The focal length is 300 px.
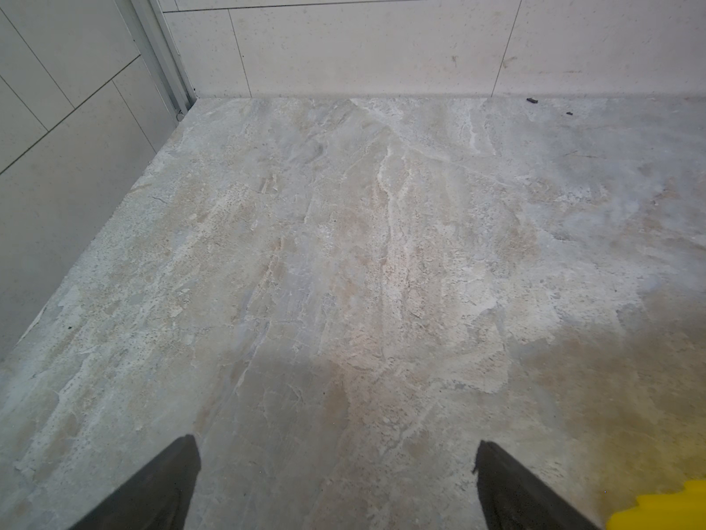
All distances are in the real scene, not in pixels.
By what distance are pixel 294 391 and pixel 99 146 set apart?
317 mm

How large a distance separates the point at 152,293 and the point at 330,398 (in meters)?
0.144

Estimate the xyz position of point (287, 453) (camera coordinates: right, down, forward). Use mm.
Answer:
(-34, 90, 146)

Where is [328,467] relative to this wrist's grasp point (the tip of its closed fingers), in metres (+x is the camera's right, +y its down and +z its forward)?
(-0.007, 0.039, 0.051)

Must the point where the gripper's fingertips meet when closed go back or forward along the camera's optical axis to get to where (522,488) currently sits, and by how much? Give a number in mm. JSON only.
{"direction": "back", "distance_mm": 18}

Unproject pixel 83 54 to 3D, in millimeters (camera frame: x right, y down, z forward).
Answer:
(-258, -188, 279)

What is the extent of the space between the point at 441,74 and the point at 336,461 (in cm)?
37.6

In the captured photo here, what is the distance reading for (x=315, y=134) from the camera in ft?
1.007

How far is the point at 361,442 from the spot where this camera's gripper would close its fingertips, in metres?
0.065

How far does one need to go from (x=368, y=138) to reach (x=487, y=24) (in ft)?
0.547

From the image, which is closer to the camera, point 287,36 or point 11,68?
point 11,68

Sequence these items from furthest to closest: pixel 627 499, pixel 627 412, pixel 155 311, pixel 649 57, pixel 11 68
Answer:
pixel 649 57 → pixel 11 68 → pixel 155 311 → pixel 627 412 → pixel 627 499

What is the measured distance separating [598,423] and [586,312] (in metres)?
0.062

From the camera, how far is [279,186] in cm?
26.4

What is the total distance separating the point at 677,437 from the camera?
0.489 feet

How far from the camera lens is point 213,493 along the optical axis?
0.137 metres

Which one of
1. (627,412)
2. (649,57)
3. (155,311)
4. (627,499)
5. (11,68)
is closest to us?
(627,499)

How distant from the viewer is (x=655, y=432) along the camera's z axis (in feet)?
0.494

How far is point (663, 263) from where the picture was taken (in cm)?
20.7

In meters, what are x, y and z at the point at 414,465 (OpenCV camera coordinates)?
(0.030, 0.092, 0.143)

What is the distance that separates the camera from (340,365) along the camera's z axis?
0.171m

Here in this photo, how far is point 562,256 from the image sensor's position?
211 mm

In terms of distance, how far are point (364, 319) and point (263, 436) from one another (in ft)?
0.272

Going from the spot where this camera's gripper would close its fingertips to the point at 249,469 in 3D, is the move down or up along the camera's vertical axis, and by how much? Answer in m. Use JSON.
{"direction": "down", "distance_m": 0.041}

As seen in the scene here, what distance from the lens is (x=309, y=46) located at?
347 mm

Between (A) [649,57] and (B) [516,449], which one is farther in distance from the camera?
(A) [649,57]

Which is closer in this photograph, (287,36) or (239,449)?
(239,449)
